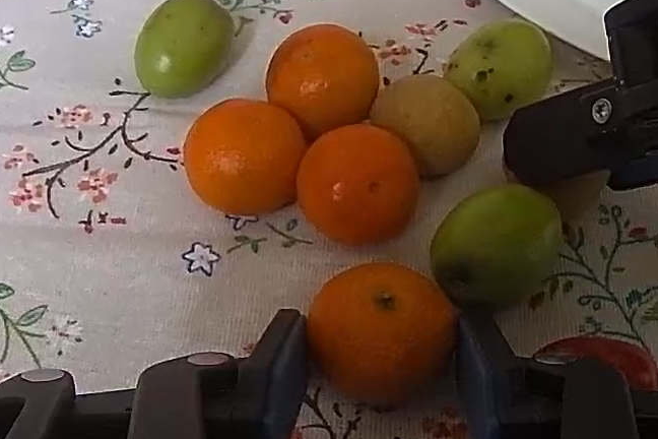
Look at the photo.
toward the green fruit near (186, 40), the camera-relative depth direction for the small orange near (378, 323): farther
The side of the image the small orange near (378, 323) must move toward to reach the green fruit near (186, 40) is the left.
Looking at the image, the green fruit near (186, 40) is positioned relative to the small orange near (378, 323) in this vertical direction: up.
